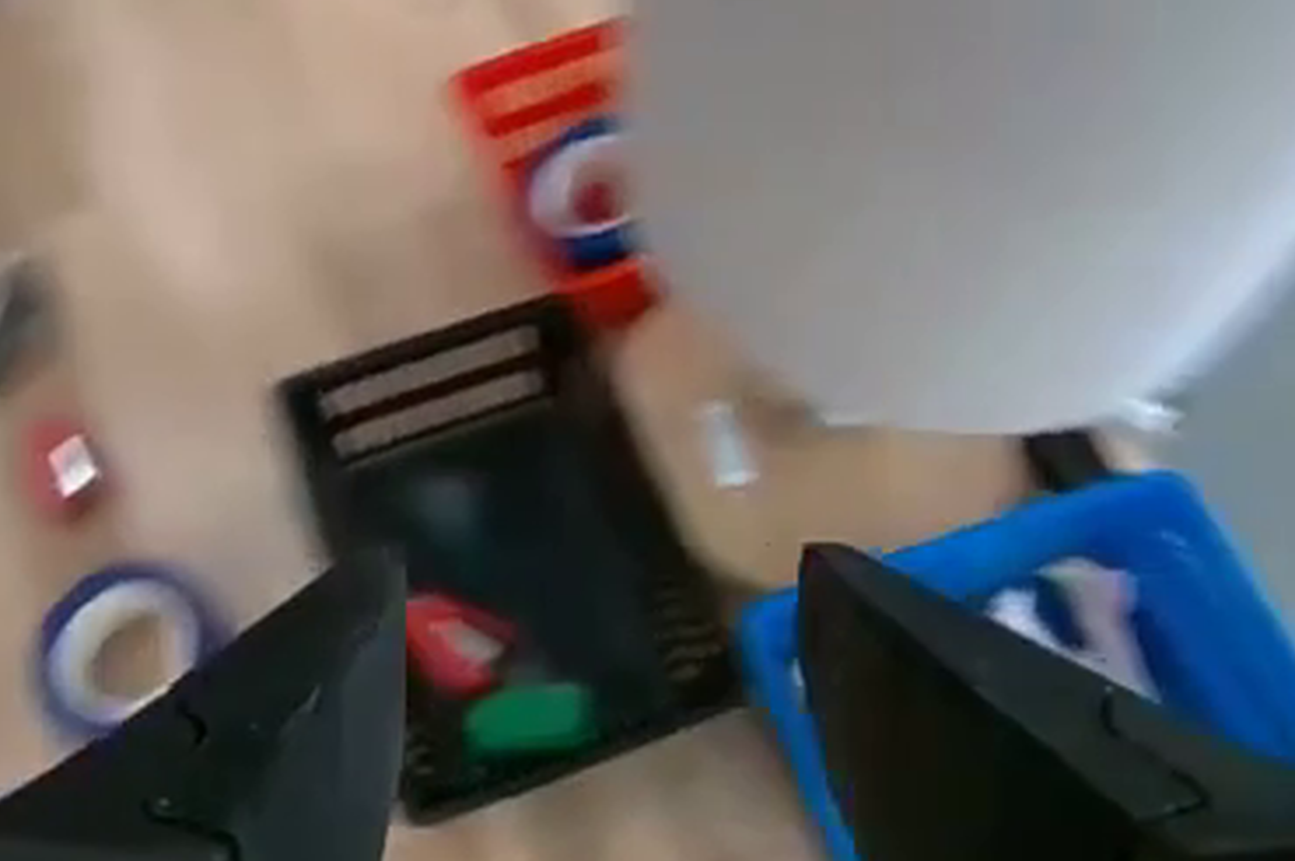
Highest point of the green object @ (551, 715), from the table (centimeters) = 2.9
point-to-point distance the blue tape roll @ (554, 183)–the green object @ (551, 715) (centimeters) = 21.1
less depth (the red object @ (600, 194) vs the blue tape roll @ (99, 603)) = blue tape roll
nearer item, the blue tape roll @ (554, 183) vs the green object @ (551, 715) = green object
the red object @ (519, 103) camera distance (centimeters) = 46.9
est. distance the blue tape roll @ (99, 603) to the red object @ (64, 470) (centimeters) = 6.2
